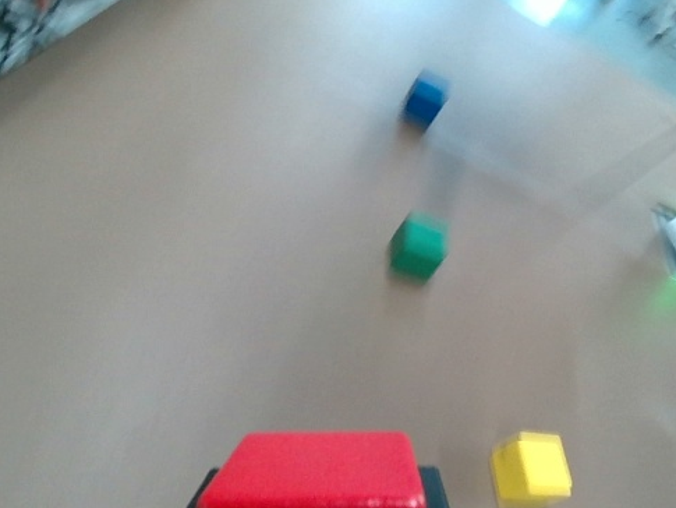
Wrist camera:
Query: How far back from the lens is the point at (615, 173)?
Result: 1048 millimeters
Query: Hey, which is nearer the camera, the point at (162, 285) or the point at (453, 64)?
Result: the point at (162, 285)
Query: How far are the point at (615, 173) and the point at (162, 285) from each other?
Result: 911 millimeters
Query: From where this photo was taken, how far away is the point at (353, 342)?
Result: 546 millimeters
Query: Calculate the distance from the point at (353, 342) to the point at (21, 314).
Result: 293 millimeters
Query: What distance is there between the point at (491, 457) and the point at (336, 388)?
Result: 172 millimeters
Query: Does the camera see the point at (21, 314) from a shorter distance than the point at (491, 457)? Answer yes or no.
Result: yes
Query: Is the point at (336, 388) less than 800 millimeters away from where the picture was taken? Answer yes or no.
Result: yes
